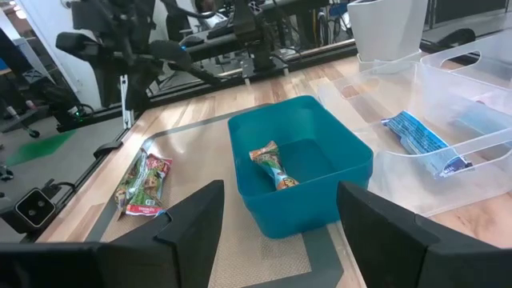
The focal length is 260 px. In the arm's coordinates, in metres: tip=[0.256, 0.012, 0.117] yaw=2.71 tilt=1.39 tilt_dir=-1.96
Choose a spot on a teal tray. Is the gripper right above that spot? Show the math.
Teal tray: at (352, 171)
Where the gripper would land: below the picture
Offset right in the picture ≈ 0.055 m
Offset up in the picture ≈ 0.093 m
Picture right, in the arm's axes = (cos(yaw), sin(yaw)) = (cos(2.71), sin(2.71)) = (-0.908, 0.418)
Picture up, in the arm's axes = (-sin(yaw), cos(yaw)) = (-0.418, -0.908)
Move = offset right × picture right + offset up × picture up = 0.055 × (-0.908, 0.418) + 0.093 × (-0.418, -0.908) = (-0.089, -0.061) m
New position = tip + move = (0.256, 0.012) + (-0.089, -0.061) = (0.167, -0.049) m
Distance to move = √((-0.089)² + (-0.061)²) = 0.108 m
Lined up (within 0.02 m)? 0.108 ≥ 0.02, so no
